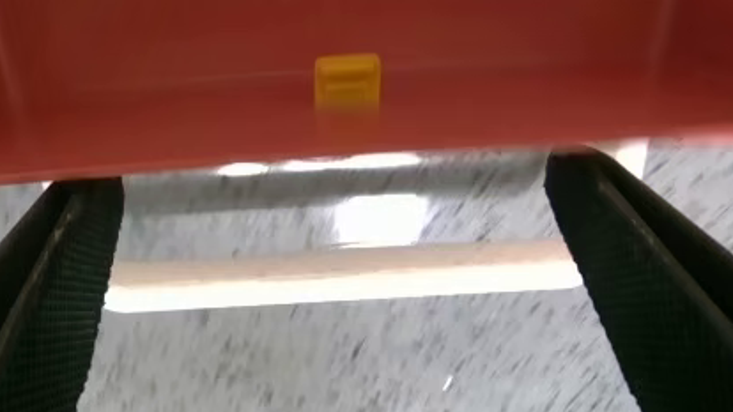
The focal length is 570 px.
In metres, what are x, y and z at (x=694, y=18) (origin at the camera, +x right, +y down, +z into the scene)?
(0.083, -0.048, 0.155)

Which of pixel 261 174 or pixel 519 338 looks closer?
pixel 261 174

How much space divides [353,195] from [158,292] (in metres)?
0.074

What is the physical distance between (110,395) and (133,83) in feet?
0.410

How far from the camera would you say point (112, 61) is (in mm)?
150

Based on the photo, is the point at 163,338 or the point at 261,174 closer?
the point at 261,174

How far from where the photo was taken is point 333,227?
191mm

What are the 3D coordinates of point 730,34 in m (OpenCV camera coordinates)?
(0.085, -0.041, 0.145)

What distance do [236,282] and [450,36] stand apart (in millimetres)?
104

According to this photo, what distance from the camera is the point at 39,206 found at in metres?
0.089

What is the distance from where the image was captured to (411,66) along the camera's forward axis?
0.162 metres

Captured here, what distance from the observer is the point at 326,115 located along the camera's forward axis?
126mm

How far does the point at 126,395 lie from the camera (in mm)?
210

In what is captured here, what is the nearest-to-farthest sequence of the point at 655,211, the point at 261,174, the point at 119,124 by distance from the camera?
the point at 655,211 < the point at 119,124 < the point at 261,174

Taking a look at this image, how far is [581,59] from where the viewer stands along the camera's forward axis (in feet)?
0.549

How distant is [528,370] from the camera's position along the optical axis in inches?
8.96

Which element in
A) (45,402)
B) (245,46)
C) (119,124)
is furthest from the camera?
(245,46)

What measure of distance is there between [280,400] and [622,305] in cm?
15.3

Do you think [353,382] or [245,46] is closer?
[245,46]

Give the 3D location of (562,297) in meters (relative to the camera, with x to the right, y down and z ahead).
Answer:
(0.068, 0.033, 0.215)

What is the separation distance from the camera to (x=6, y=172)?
0.098 m

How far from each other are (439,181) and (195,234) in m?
0.082

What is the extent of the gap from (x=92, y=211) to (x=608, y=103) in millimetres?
108
